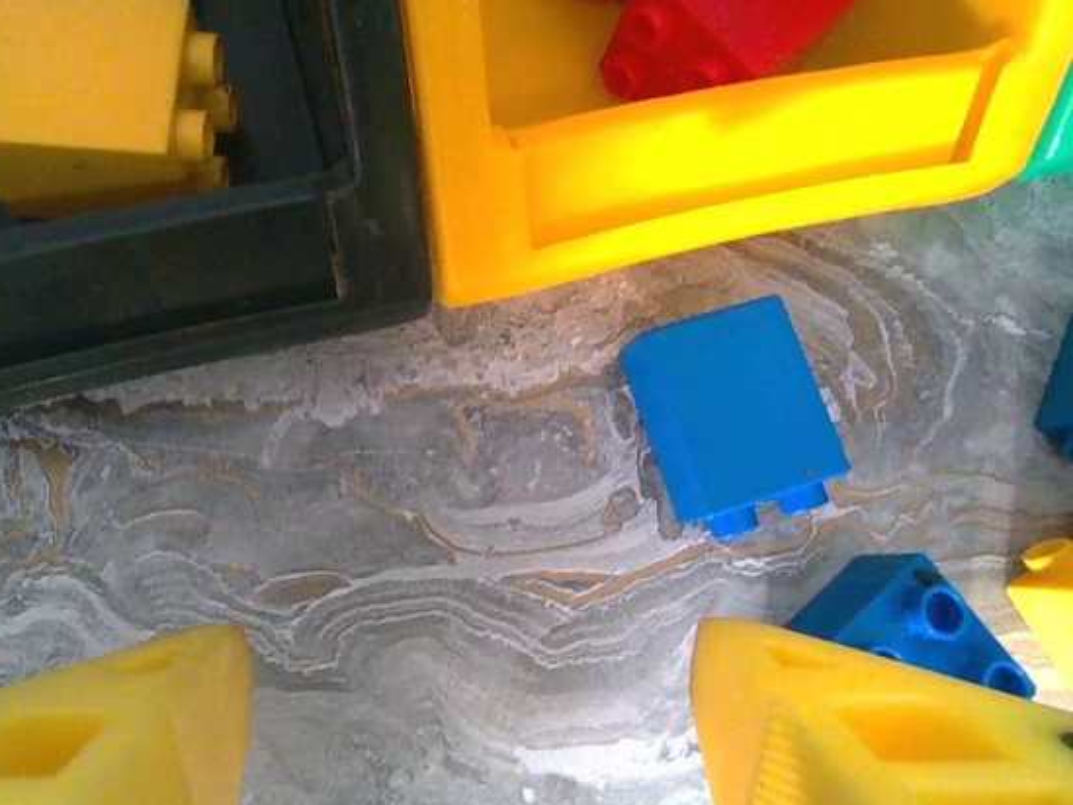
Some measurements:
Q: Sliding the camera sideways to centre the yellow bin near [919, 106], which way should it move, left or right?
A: right
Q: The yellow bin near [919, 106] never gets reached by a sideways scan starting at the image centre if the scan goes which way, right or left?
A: left
